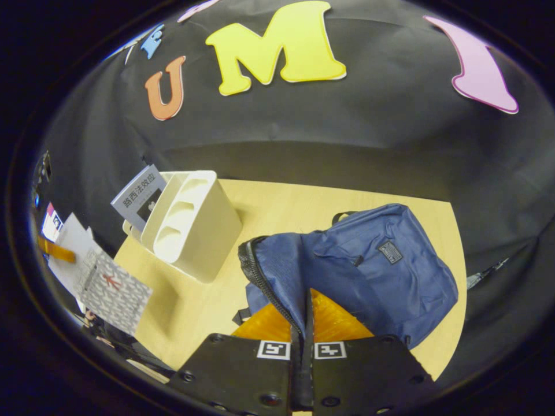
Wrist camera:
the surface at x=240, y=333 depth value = 7.9 cm
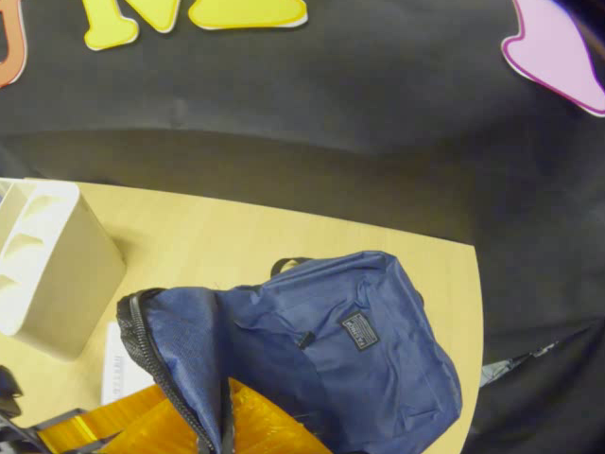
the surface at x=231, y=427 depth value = 8.6 cm
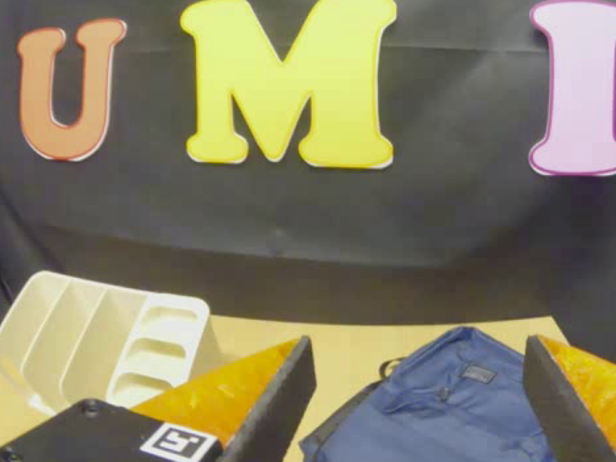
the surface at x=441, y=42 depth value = 52.9 cm
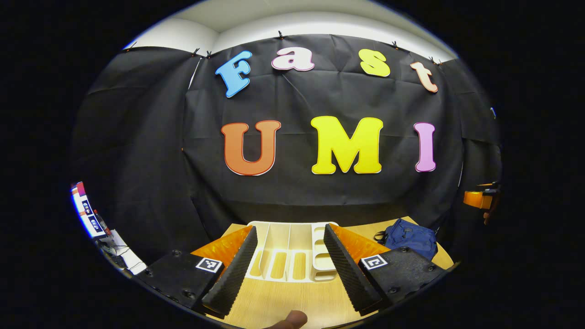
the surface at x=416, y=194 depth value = 57.0 cm
